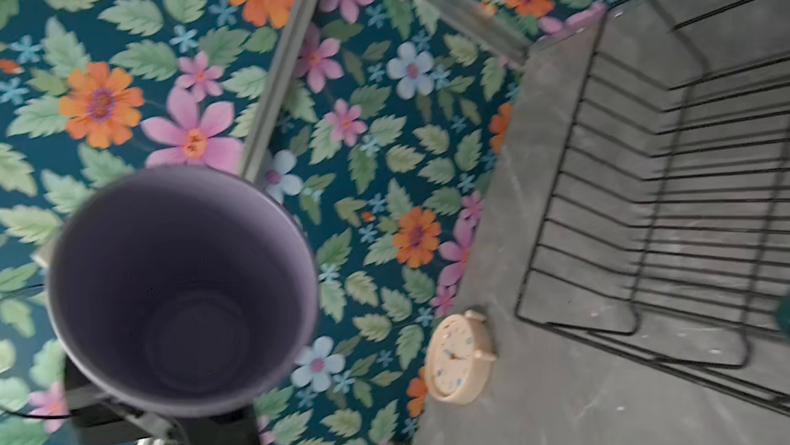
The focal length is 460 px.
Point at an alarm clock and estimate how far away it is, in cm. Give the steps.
Location: (461, 350)
Opposite edges: (442, 400), (478, 313)
Size in the image = √((478 - 442)² + (400 - 313)²) = 94 px
True size ≈ 13.5 cm
Distance = focal length × true size / size in the image = 460 × 13.5 / 94 = 66.1 cm
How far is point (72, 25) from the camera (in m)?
0.61
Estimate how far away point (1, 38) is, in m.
0.58
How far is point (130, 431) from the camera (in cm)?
36.0
